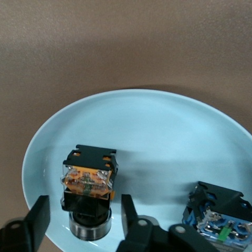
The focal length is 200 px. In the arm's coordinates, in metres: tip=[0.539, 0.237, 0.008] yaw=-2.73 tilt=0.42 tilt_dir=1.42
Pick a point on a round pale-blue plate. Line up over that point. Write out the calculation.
Round pale-blue plate: pixel (149, 132)
Going straight down, the gripper lands at: (86, 205)
Error right in the image: about 0.045 m
Error up in the image: about 0.062 m
Image right, in the arm's axes = (cos(yaw), sin(yaw)) = (cos(-2.73), sin(-2.73)) = (-0.916, -0.400)
Image up, in the arm's axes = (-sin(yaw), cos(yaw)) = (0.400, -0.916)
Move = error right * image right + error up * image up = 0.045 * (-0.916, -0.400) + 0.062 * (0.400, -0.916) = (-0.016, -0.075) m
Goal = tip + move = (0.539, 0.237) + (-0.016, -0.075) = (0.523, 0.162) m
Length of the move = sqrt((-0.016)^2 + (-0.075)^2) = 0.077 m
Lined up already (within 0.02 m)? 0.077 >= 0.02, so no
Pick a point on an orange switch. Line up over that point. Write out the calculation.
Orange switch: pixel (88, 181)
Going straight down, the gripper lands at: (86, 205)
Error right in the image: about 0.007 m
Error up in the image: about 0.034 m
Image right, in the arm's axes = (cos(yaw), sin(yaw)) = (cos(-2.73), sin(-2.73)) = (-0.916, -0.400)
Image up, in the arm's axes = (-sin(yaw), cos(yaw)) = (0.400, -0.916)
Move = error right * image right + error up * image up = 0.007 * (-0.916, -0.400) + 0.034 * (0.400, -0.916) = (0.007, -0.034) m
Goal = tip + move = (0.539, 0.237) + (0.007, -0.034) = (0.546, 0.203) m
Length of the move = sqrt(0.007^2 + (-0.034)^2) = 0.035 m
Lined up already (within 0.02 m)? 0.035 >= 0.02, so no
